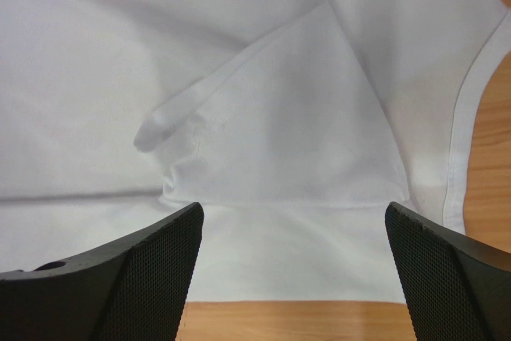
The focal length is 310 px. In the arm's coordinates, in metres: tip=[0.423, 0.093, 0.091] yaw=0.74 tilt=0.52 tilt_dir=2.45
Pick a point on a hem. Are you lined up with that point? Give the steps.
Hem: pixel (460, 142)
Where the gripper would land: (305, 157)
Offset right in the image ≈ 0.104 m
Offset up in the image ≈ 0.013 m
Image right, in the arm's axes = (cos(yaw), sin(yaw)) = (cos(0.74), sin(0.74)) = (0.738, 0.674)
Image up, in the arm's axes = (-sin(yaw), cos(yaw)) = (-0.674, 0.738)
Move = offset right × image right + offset up × image up = 0.104 × (0.738, 0.674) + 0.013 × (-0.674, 0.738) = (0.068, 0.080) m
New position = tip + move = (0.423, 0.093) + (0.068, 0.080) = (0.491, 0.173) m
Distance to move = √(0.068² + 0.080²) = 0.105 m
Lined up (within 0.02 m)? 0.105 ≥ 0.02, so no
